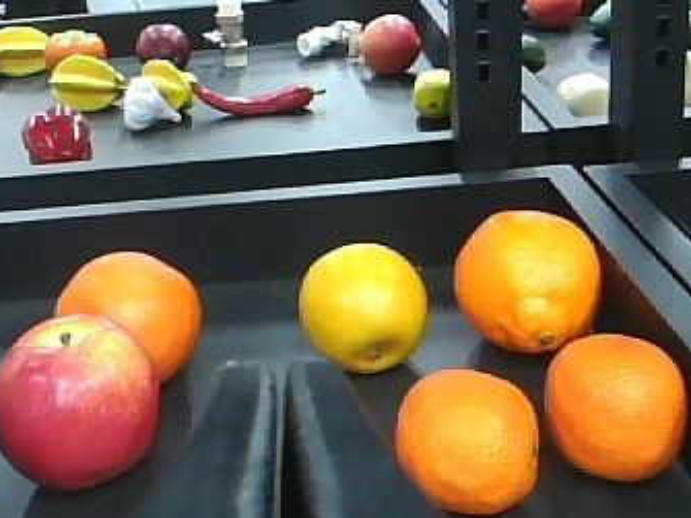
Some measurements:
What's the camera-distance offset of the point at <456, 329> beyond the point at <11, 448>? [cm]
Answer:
18.9
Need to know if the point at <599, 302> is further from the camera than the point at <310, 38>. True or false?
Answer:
False.
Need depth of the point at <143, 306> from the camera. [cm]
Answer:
66.8
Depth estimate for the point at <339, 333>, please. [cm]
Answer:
67.6
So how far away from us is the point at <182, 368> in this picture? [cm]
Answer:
73.2
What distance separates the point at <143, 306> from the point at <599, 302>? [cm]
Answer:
30.4
